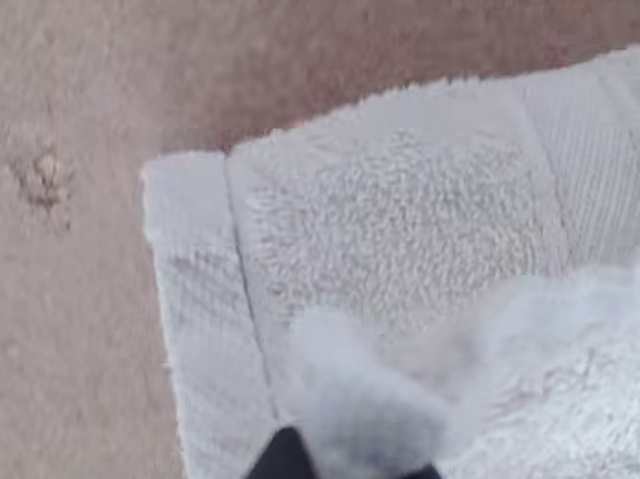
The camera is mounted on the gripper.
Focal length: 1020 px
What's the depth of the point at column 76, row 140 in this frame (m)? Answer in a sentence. The point at column 76, row 140 appears at a camera distance of 0.211 m.
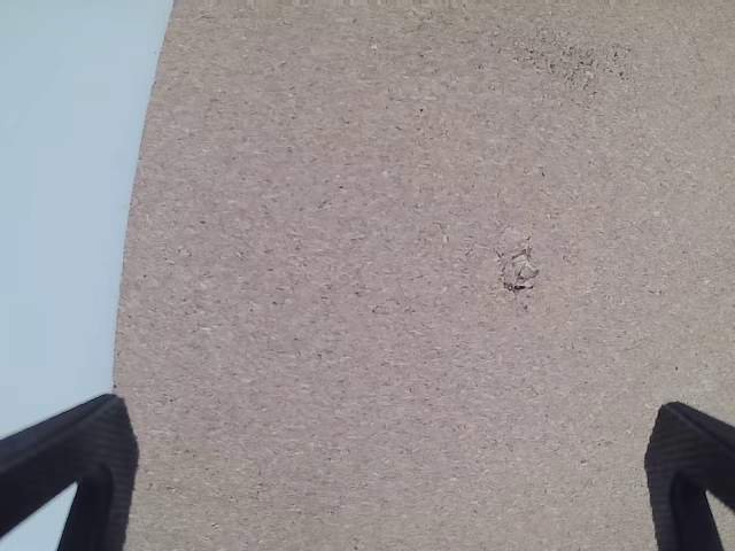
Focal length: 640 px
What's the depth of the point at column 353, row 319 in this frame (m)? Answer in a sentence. The point at column 353, row 319 appears at a camera distance of 0.188 m.
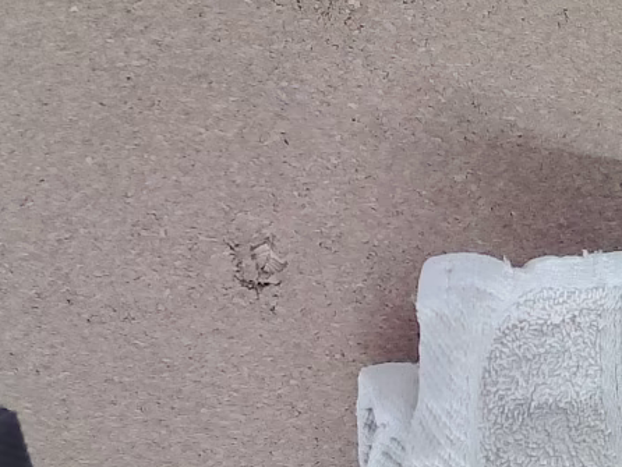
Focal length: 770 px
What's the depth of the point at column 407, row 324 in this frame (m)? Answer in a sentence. The point at column 407, row 324 appears at a camera distance of 0.197 m.
